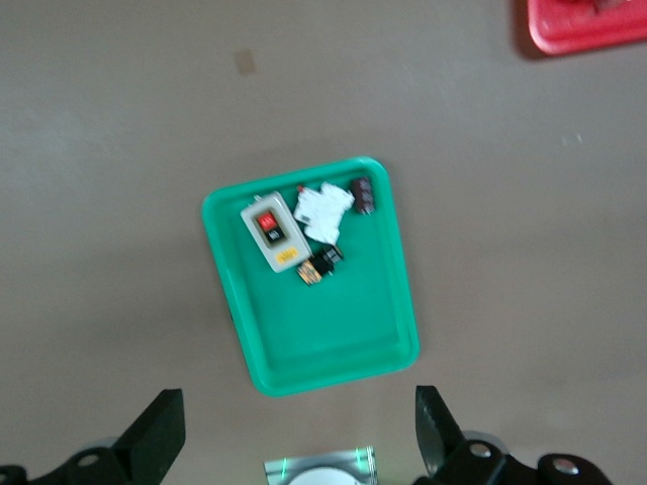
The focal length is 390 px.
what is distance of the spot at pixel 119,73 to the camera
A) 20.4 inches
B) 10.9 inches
A
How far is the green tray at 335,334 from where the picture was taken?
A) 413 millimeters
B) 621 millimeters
B
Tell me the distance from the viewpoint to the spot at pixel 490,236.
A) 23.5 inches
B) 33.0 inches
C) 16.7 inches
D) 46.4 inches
A
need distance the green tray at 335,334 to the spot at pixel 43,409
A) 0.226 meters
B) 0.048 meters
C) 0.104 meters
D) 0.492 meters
D
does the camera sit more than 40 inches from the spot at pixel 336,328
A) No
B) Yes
A
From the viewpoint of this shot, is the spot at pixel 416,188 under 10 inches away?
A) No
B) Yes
A
